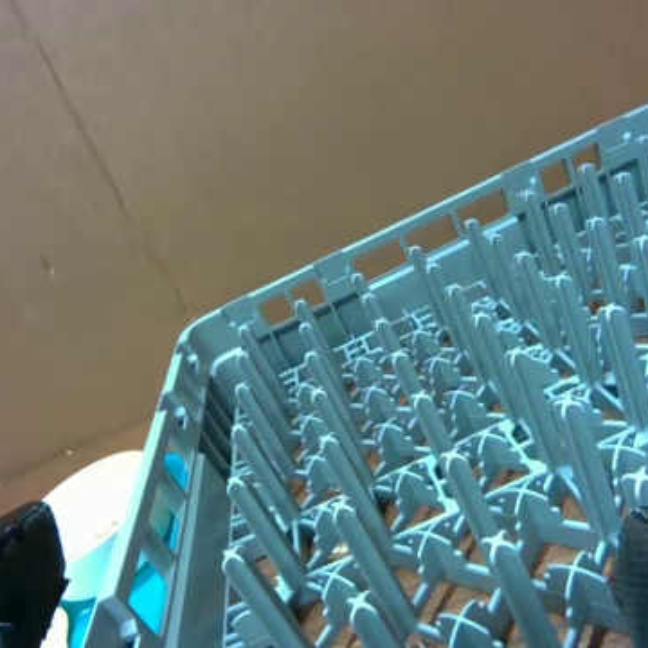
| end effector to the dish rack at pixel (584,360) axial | 0.25m |
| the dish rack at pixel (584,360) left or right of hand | right |
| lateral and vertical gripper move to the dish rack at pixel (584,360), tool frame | 0.15m right, 0.10m down |
